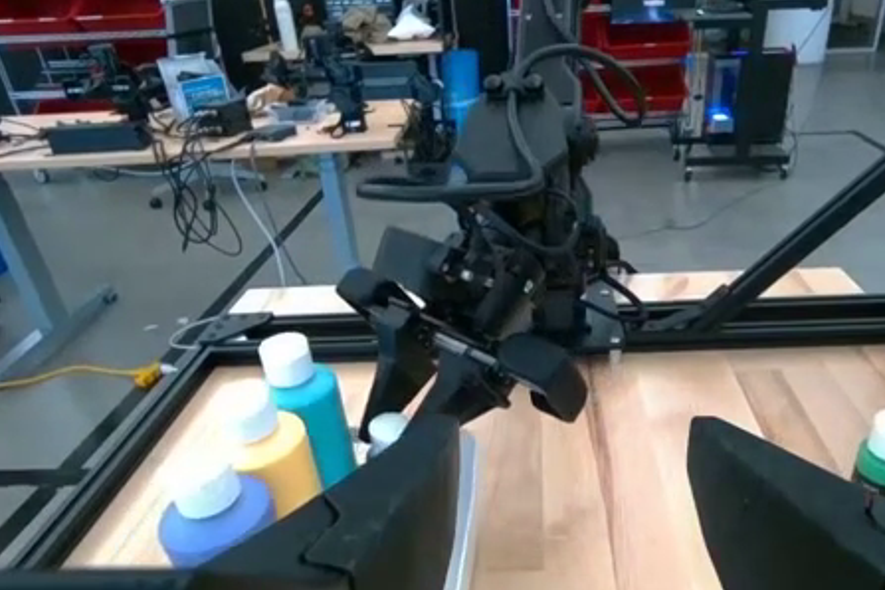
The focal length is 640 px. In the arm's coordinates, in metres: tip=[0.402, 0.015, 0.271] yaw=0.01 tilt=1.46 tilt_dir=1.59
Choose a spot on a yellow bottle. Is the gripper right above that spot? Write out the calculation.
Yellow bottle: at (266, 430)
Where the gripper would land: below the picture
Error right in the picture ≈ -0.148 m
Error up in the picture ≈ 0.187 m
Picture right, in the arm's axes = (cos(yaw), sin(yaw)) = (cos(0.01), sin(0.01)) = (1.000, 0.010)
Picture up, in the arm's axes = (-sin(yaw), cos(yaw)) = (-0.010, 1.000)
Move = error right · picture right + error up · picture up = -0.148 · (1.000, 0.010) + 0.187 · (-0.010, 1.000) = (-0.150, 0.186) m
New position = tip + move = (0.402, 0.015) + (-0.150, 0.186) = (0.252, 0.201) m
Distance to move = √((-0.150)² + 0.186²) = 0.239 m
Lined up (within 0.02 m)? 0.239 ≥ 0.02, so no
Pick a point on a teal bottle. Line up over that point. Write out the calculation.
Teal bottle: at (301, 381)
Where the gripper would land: below the picture
Error right in the picture ≈ -0.141 m
Error up in the picture ≈ 0.227 m
Picture right, in the arm's axes = (cos(yaw), sin(yaw)) = (cos(0.01), sin(0.01)) = (1.000, 0.010)
Picture up, in the arm's axes = (-sin(yaw), cos(yaw)) = (-0.010, 1.000)
Move = error right · picture right + error up · picture up = -0.141 · (1.000, 0.010) + 0.227 · (-0.010, 1.000) = (-0.143, 0.226) m
New position = tip + move = (0.402, 0.015) + (-0.143, 0.226) = (0.259, 0.241) m
Distance to move = √((-0.143)² + 0.226²) = 0.267 m
Lined up already (within 0.02 m)? 0.267 ≥ 0.02, so no
